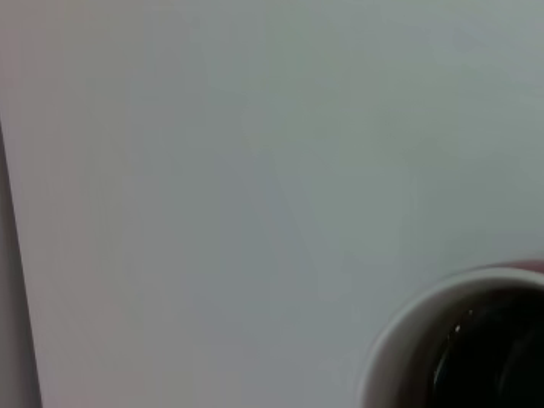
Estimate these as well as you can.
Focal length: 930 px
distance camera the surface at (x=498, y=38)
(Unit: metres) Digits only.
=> 0.333
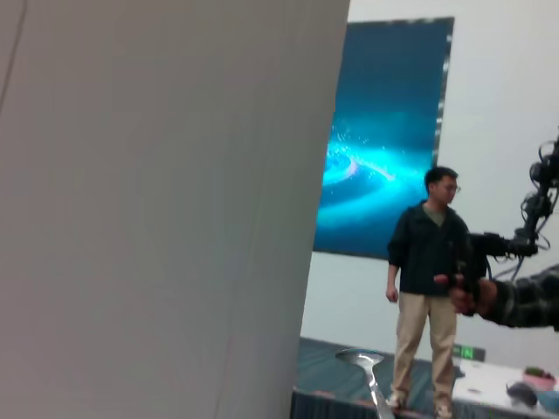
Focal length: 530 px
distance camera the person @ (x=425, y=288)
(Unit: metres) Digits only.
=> 2.534
